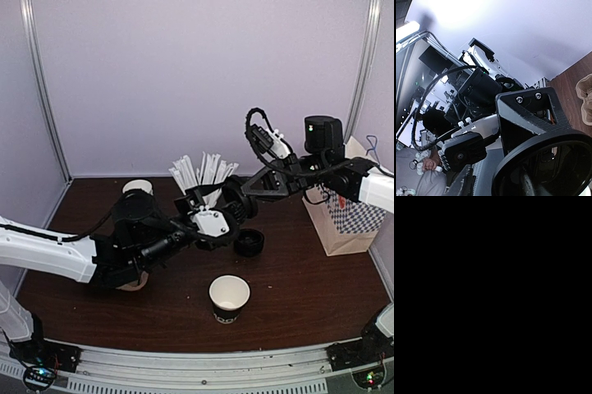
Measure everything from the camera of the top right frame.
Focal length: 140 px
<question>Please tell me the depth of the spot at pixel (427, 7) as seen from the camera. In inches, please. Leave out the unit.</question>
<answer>23.3</answer>
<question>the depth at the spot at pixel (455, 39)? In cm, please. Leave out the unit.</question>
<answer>72.5</answer>
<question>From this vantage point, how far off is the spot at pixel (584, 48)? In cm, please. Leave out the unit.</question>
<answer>59.4</answer>
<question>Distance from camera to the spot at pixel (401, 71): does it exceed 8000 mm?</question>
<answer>no</answer>
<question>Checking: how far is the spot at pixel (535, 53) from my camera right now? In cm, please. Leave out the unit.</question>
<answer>69.5</answer>
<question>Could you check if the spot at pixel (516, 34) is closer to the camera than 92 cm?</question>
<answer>yes</answer>
